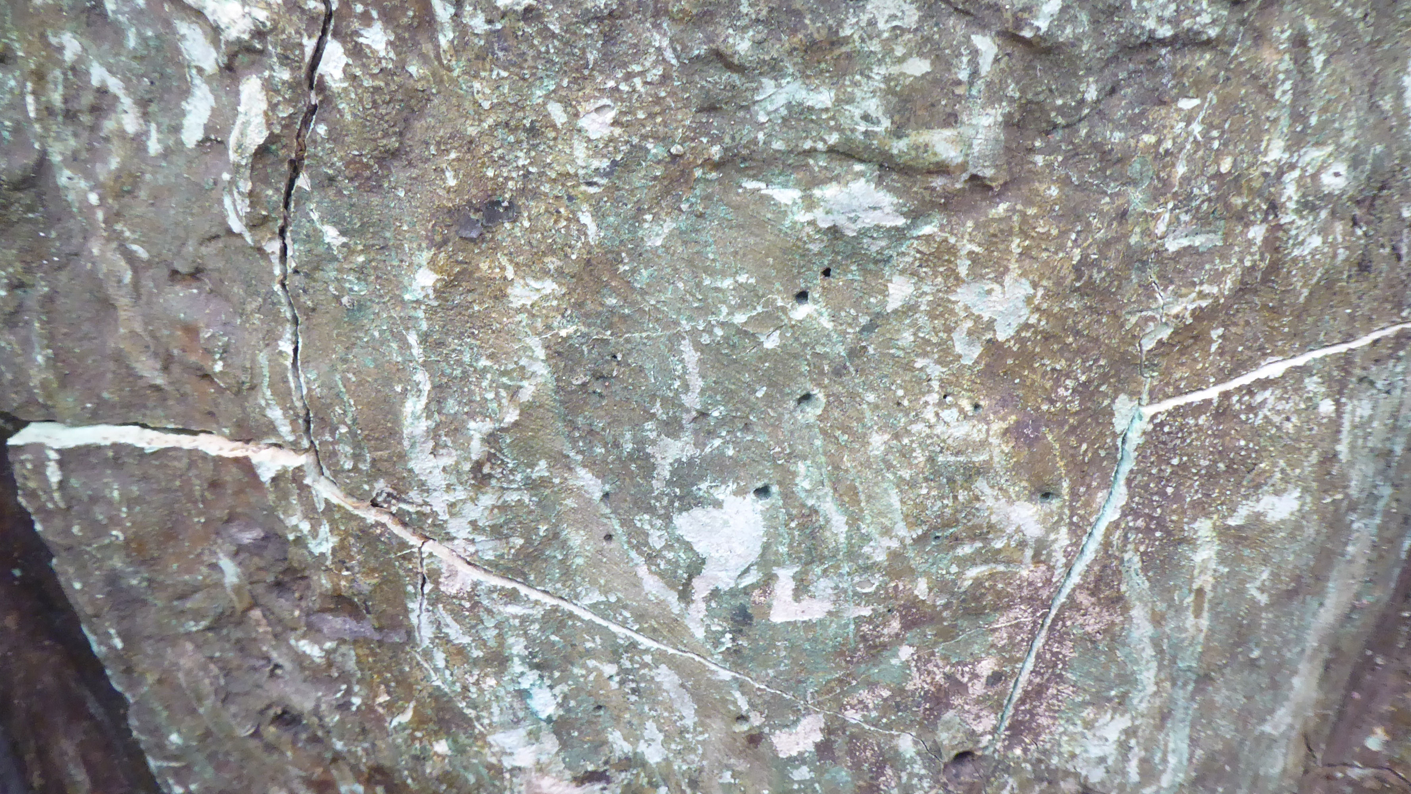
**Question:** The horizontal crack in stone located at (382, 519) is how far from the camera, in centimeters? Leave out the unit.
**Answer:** 33.9

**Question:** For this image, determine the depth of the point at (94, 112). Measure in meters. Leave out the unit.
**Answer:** 0.307

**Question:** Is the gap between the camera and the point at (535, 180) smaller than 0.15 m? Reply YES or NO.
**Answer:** NO.

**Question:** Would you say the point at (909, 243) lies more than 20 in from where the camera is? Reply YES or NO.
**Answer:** NO.

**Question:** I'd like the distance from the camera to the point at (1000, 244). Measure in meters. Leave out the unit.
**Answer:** 0.322

